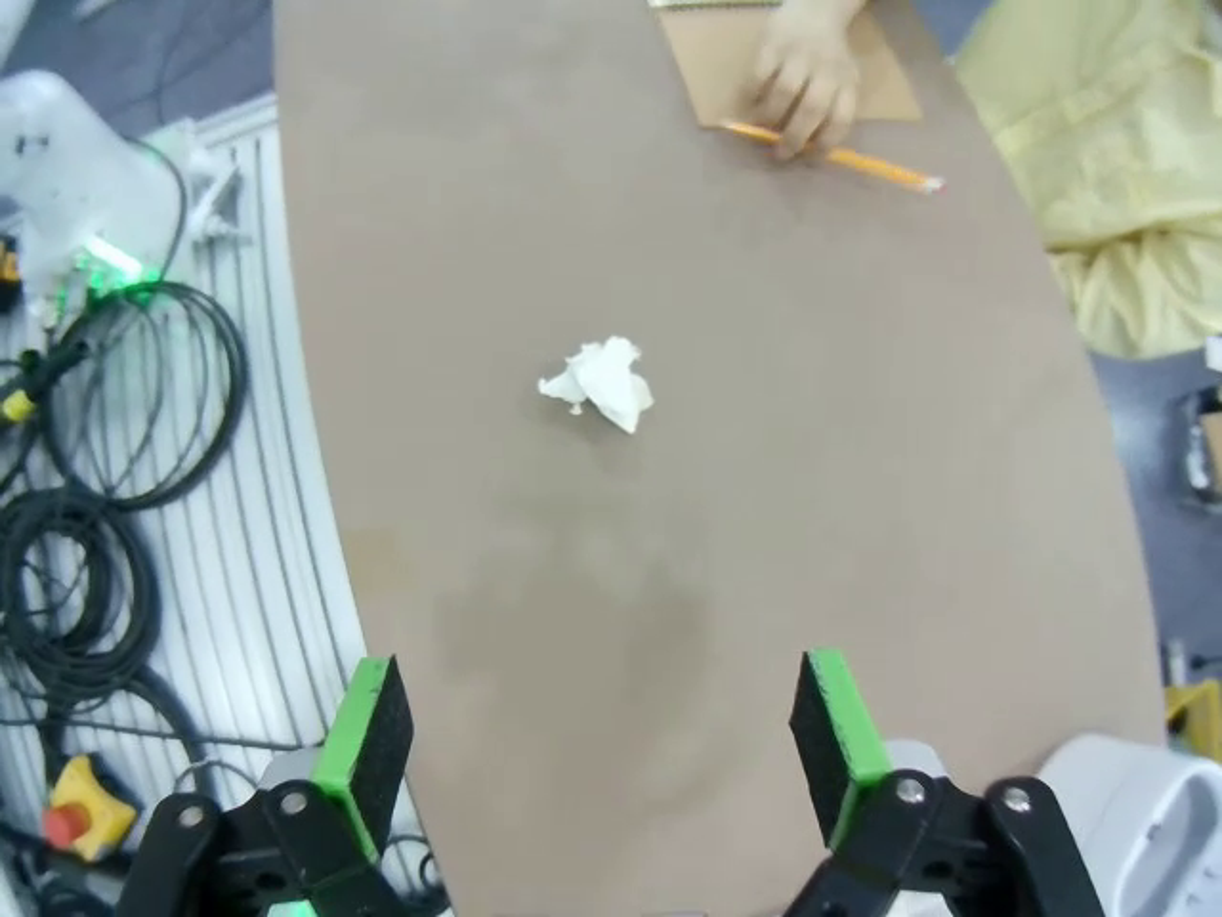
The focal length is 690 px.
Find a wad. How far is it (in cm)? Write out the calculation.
Pixel: (600, 383)
Edges: (569, 357), (648, 407)
Size in the image = √((648 - 569)² + (407 - 357)²) = 93 px
Real size ≈ 6.0 cm
Distance from the camera = focal length · real size / size in the image = 690 · 6.0 / 93 = 44.5 cm
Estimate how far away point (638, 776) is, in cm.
41.6
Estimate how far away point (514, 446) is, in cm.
44.2
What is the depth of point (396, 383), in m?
0.443
